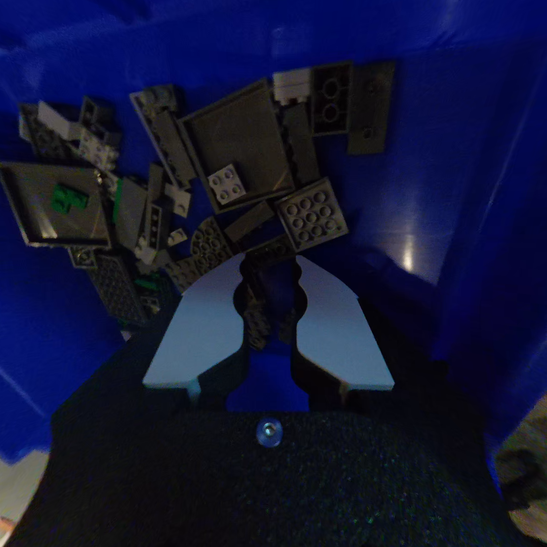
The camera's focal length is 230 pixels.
Which one is deeper in the image, the surface at x=380, y=370 or the surface at x=387, y=237? Answer in a sentence.
Answer: Between the surface at x=387, y=237 and the surface at x=380, y=370, the one lying at greater depth is the surface at x=387, y=237.
Based on this photo, what's the distance between the surface at x=380, y=370 and the surface at x=387, y=237? Answer in a sentence.
Answer: The Euclidean distance from the surface at x=380, y=370 to the surface at x=387, y=237 measures 0.087 metres.
Give me the depth of the surface at x=135, y=281. Answer in a sentence.
Answer: The distance from the camera to the surface at x=135, y=281 comes out to 0.172 metres.
Please tell me the depth of the surface at x=405, y=320 as seen from the camera. Answer in a sentence.
Answer: In this image, the depth of the surface at x=405, y=320 is roughly 0.154 metres.
Let me know the depth of the surface at x=173, y=102. Answer in a sentence.
Answer: The distance from the camera to the surface at x=173, y=102 is 0.109 metres.
what is distance of the surface at x=455, y=177 to the camera
Tell me briefly.
Answer: The depth of the surface at x=455, y=177 is 0.109 metres.
Camera distance of the surface at x=81, y=95? Answer in a sentence.
Answer: Looking through the camera, the surface at x=81, y=95 is about 0.115 metres away.
